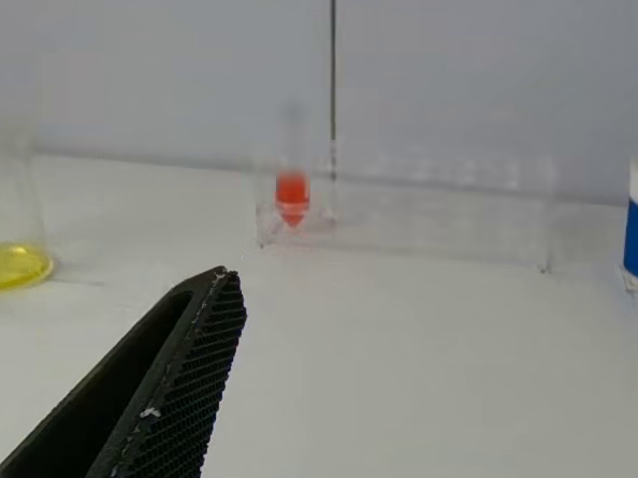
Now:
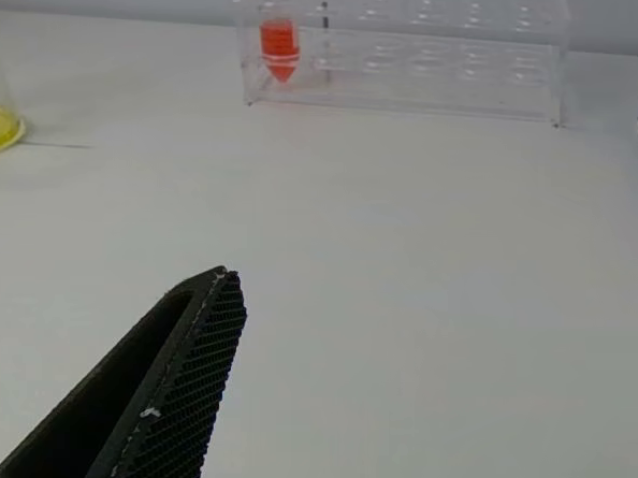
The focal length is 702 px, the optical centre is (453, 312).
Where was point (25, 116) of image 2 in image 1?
[55, 254]
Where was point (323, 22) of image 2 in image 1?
[332, 175]
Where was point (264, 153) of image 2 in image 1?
[274, 292]
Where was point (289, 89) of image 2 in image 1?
[298, 234]
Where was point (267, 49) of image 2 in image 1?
[281, 198]
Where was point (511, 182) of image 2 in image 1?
[502, 323]
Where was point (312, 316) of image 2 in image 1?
[315, 447]
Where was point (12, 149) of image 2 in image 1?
[40, 284]
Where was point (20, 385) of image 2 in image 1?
out of view
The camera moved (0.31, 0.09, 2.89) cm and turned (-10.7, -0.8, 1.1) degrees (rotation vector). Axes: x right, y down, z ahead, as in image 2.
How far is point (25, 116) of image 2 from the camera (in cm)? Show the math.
In image 1: (55, 254)
Lens distortion: small
With the camera's turn undone = (55, 254) rotated by (10.7, 0.8, -1.1) degrees = (53, 127)
Disparity in x = 53 − 25 = 28 px
Pixels from centre = 53 − 453 = -400 px
Depth = (focal length × move right − pixels from centre × move ahead) / disparity = (702 × 0.31 − (-400) × 2.89) / 28 = (217.62 − (-1156)) / 28 = 1373.62 / 28 = 49.1 cm
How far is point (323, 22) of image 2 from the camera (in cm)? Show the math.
In image 1: (332, 175)
Lens distortion: small
With the camera's turn undone = (332, 175) rotated by (10.7, 0.8, -1.1) degrees = (332, 35)
Disparity in y = 35 − 22 = 13 px
Pixels from centre = 35 − 312 = -277 px
Depth = (focal length × move down − pixels from centre × move ahead) / disparity = (702 × 0.09 − (-277) × 2.89) / 13 = (63.18 − (-800.53)) / 13 = 863.71 / 13 = 66.4 cm
